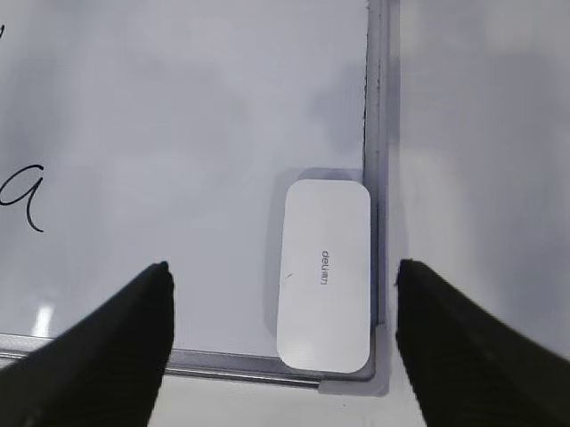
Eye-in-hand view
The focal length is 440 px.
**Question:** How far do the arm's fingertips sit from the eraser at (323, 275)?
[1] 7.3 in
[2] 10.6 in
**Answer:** 1

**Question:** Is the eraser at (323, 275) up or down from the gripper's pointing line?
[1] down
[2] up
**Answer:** 1

